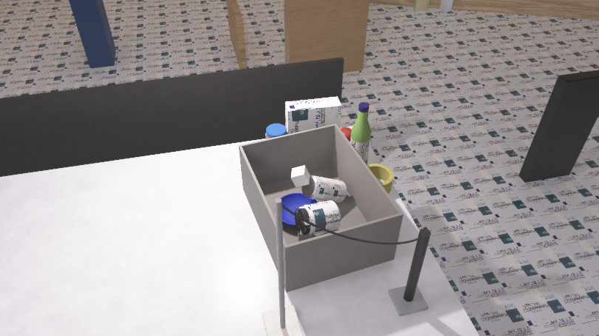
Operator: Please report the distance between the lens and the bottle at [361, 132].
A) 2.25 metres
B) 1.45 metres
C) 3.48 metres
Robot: B)
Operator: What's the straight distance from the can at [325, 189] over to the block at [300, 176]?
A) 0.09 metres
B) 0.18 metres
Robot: A)
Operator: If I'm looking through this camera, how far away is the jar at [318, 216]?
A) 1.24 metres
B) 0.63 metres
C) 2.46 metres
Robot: A)
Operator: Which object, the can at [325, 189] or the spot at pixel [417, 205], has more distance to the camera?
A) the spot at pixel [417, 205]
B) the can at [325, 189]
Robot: A)
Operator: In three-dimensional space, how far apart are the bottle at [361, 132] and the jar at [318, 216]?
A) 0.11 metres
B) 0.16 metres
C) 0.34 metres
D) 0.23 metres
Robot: C)
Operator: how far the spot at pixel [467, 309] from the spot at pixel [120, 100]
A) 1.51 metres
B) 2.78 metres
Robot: A)
